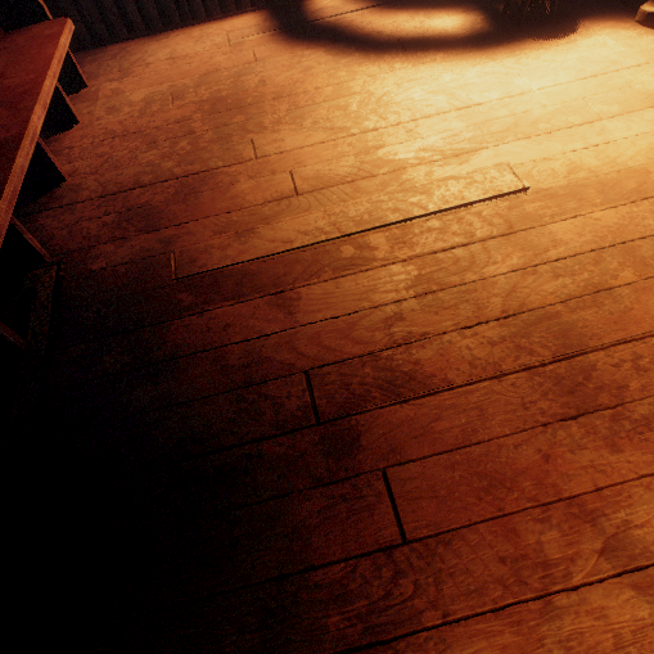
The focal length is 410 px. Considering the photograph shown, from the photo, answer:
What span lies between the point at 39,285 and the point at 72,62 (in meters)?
2.47

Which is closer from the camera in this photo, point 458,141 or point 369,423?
point 369,423

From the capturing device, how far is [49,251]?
2491mm

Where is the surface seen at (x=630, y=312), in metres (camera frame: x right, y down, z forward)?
(1.29, -0.06, 1.75)

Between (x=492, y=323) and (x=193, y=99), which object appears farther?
(x=193, y=99)

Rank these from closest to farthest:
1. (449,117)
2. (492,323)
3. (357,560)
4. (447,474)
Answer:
(357,560) → (447,474) → (492,323) → (449,117)

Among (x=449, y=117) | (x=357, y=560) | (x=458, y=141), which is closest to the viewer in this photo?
(x=357, y=560)

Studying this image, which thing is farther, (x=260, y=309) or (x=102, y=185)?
(x=102, y=185)

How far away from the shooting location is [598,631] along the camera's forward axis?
1.16 meters

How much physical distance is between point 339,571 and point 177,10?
5.18 m

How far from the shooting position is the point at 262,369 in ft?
5.98

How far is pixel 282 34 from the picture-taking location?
13.0 feet

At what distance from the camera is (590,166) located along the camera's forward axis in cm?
235

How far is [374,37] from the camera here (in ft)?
12.1

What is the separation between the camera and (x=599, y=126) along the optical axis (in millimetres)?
2557

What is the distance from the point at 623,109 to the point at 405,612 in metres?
3.09

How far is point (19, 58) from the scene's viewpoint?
2942mm

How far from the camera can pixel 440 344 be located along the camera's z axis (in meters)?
1.78

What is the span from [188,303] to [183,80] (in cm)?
259

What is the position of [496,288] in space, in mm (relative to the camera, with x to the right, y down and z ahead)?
(794, -176, 1929)

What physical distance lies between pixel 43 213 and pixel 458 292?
266 cm

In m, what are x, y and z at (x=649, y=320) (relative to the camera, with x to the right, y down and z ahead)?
(1.35, -0.02, 1.72)

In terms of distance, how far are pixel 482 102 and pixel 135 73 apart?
10.1 ft
